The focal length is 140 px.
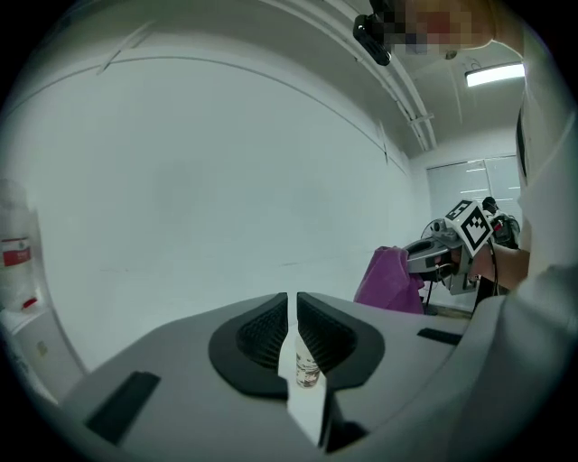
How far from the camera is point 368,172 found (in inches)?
39.34

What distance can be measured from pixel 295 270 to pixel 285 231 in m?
0.20

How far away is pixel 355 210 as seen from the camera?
87.9 centimetres

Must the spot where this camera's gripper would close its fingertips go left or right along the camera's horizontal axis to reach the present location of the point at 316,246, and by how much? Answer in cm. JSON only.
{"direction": "right", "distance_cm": 13.1}

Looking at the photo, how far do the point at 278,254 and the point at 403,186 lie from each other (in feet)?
6.36

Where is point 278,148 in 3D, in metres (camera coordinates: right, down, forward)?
(-0.055, -0.386, 0.599)

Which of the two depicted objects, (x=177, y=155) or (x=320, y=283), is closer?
(x=177, y=155)

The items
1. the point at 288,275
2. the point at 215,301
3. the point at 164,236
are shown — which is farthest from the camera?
the point at 288,275

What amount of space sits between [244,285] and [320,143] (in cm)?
85.7

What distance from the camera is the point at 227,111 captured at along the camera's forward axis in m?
0.47

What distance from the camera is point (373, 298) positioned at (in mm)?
203

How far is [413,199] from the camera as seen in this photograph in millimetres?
1751

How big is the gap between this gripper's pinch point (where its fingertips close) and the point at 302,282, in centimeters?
59.3

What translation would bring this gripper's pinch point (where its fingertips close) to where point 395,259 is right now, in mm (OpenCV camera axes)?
(172, 0, 89)

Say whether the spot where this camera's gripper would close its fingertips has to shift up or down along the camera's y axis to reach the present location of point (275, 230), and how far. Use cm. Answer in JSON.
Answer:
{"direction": "up", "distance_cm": 4.5}

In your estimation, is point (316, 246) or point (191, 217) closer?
point (191, 217)

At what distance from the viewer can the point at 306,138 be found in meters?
0.68

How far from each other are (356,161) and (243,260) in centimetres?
101.4

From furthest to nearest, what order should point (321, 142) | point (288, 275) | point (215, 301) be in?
point (321, 142), point (288, 275), point (215, 301)

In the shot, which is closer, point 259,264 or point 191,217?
point 191,217

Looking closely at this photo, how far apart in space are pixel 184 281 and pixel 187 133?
1.842 ft

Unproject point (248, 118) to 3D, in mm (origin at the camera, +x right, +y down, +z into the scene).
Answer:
(-192, -512, 518)

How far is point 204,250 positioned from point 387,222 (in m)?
1.44

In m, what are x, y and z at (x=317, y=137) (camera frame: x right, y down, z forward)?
(0.164, -0.551, 0.726)

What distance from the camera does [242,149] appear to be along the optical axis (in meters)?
0.51

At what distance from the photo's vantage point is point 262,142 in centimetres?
55.7

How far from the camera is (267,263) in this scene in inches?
22.57
